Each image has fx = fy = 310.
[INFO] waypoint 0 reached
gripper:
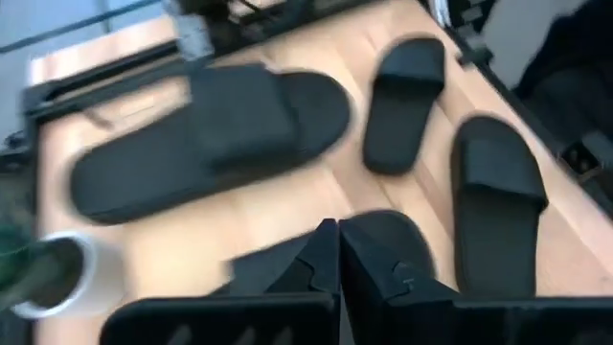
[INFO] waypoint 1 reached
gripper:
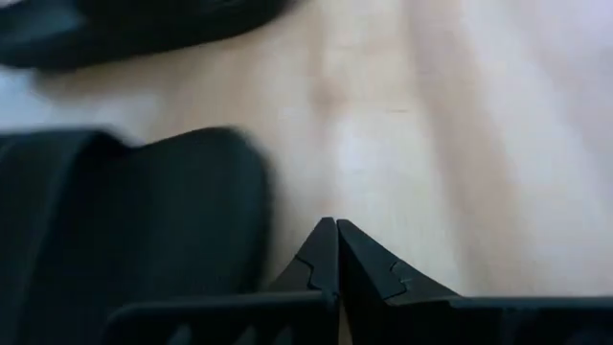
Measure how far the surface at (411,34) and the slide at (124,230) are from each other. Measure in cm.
14.8 centimetres
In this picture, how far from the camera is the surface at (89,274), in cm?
About 9.7 centimetres from the camera.
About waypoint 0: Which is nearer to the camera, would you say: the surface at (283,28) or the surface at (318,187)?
The surface at (318,187), by the look of it.
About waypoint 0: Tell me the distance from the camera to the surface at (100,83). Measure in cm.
That's 53.7 centimetres.
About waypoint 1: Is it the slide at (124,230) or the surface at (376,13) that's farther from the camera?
the surface at (376,13)
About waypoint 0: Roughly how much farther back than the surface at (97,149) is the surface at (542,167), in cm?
Around 13.0 centimetres deeper.
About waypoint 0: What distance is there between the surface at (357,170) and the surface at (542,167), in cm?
Roughly 24.1 centimetres in a straight line.
